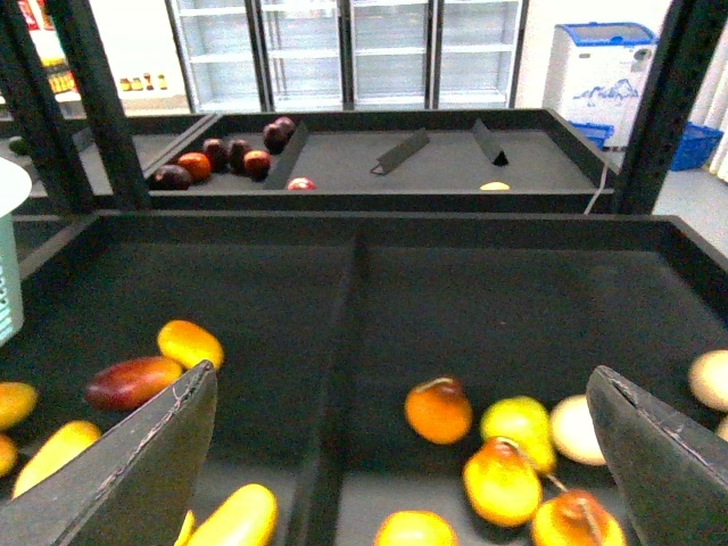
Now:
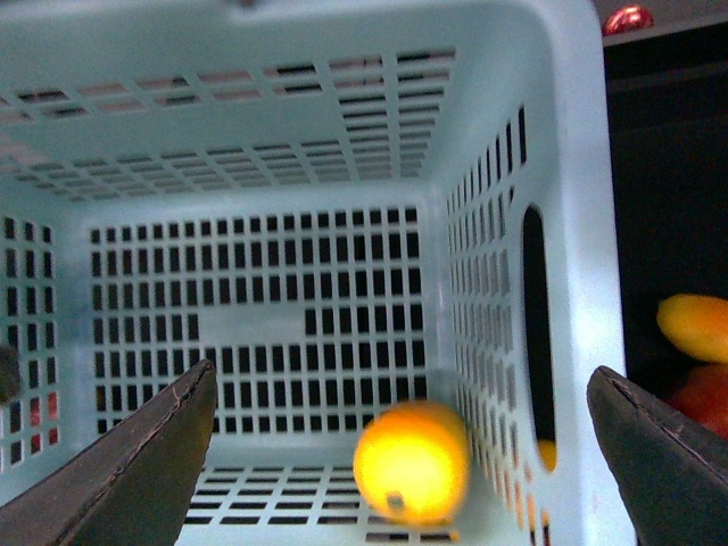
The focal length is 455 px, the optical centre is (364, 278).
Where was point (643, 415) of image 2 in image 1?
on the gripper
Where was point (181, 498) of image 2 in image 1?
on the gripper
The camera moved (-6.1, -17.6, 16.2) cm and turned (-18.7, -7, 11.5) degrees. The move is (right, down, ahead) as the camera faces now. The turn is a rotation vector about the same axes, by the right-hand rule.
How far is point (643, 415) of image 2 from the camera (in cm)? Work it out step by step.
Match in image 1: it moves with the camera, so can't triangulate
Depth ≈ 8.2 cm
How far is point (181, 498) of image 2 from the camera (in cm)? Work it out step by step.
Match in image 1: it moves with the camera, so can't triangulate
Depth ≈ 8.5 cm
